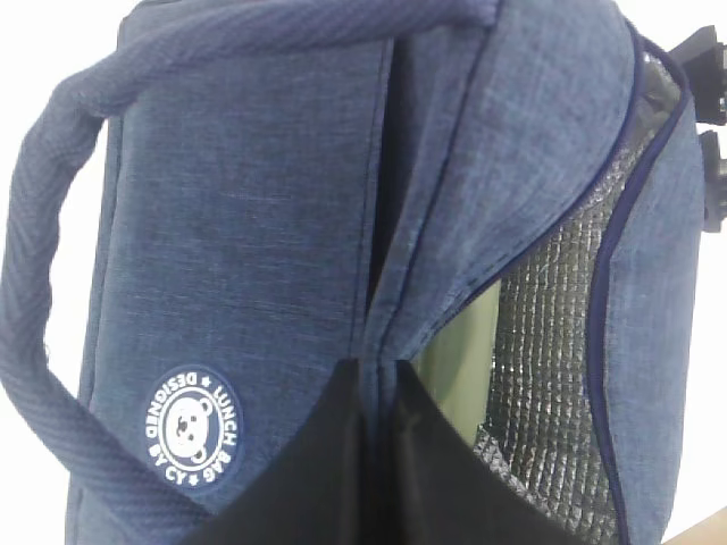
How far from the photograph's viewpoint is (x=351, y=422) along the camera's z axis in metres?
0.09

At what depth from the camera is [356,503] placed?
0.233 ft

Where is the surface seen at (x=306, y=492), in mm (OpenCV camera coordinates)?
(-7, 30, 72)

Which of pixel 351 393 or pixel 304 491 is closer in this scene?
pixel 304 491

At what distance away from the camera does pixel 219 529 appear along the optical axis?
0.209 feet

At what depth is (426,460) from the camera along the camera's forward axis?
0.08 metres

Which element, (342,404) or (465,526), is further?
(342,404)

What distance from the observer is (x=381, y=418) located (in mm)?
97

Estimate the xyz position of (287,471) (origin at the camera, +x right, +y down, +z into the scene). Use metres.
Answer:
(-0.010, 0.030, 0.077)

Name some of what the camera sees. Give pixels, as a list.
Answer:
- lunch box (454, 365)

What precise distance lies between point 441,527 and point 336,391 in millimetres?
40

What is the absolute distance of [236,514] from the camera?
67 mm

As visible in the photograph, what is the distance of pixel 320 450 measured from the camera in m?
0.08

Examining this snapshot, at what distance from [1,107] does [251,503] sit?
211 mm

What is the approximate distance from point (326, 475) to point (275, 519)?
0.039 ft

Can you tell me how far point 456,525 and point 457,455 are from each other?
17mm

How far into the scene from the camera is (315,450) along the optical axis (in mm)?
82
